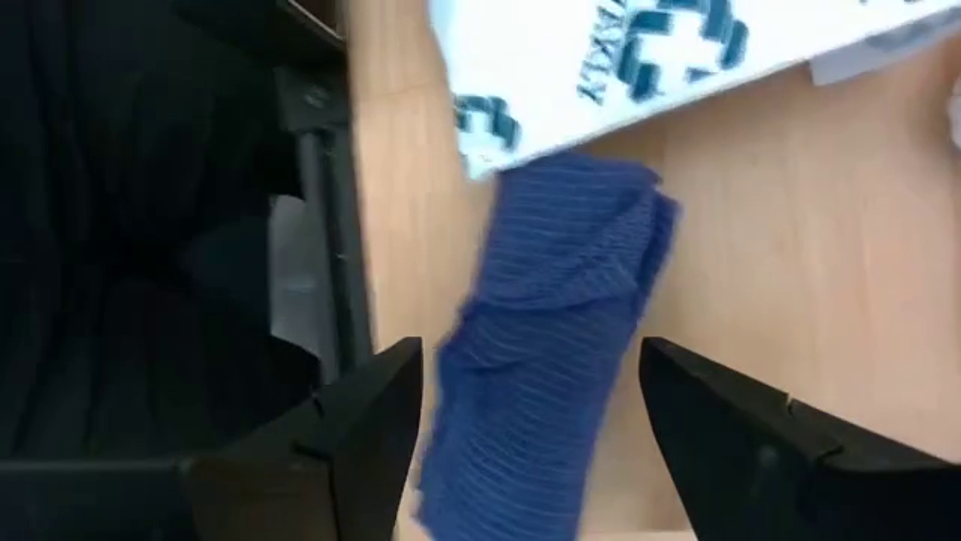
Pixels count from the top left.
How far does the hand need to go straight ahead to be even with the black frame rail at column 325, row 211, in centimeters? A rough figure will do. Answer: approximately 6 cm
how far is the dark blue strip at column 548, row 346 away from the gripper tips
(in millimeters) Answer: approximately 5 mm
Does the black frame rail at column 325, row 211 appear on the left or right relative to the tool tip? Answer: left
